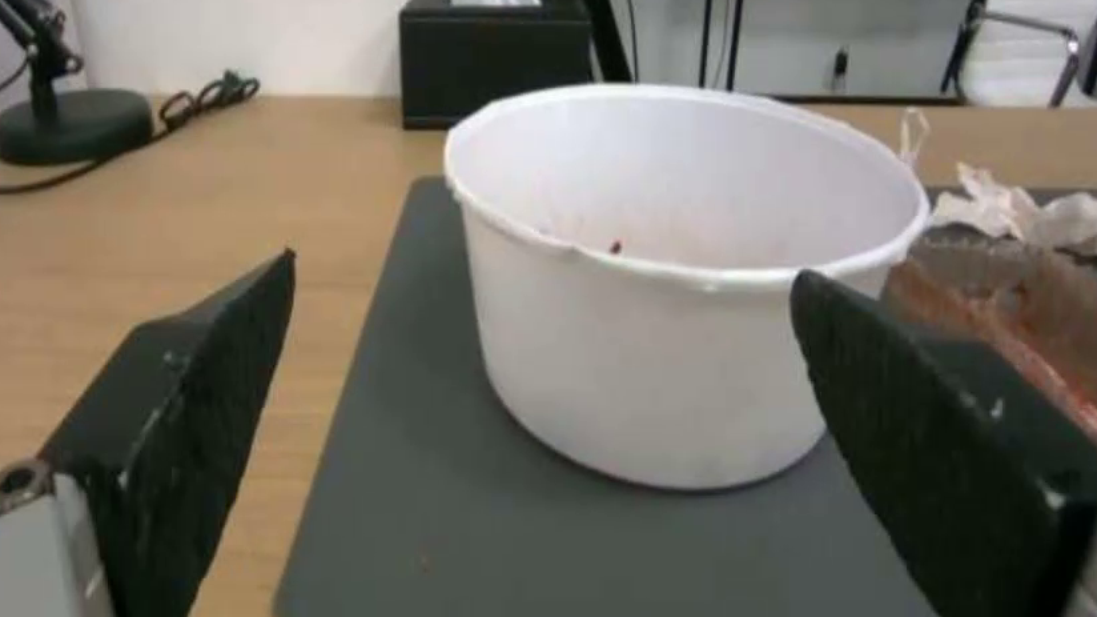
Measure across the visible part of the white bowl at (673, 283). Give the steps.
Real size ≈ 21.7 cm
Edge pixels: (648, 483), (698, 91)
Size in the image = √((698 - 648)² + (483 - 91)²) = 395 px
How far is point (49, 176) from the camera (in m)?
0.602
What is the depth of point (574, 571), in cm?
26.3
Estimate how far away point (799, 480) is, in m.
0.300
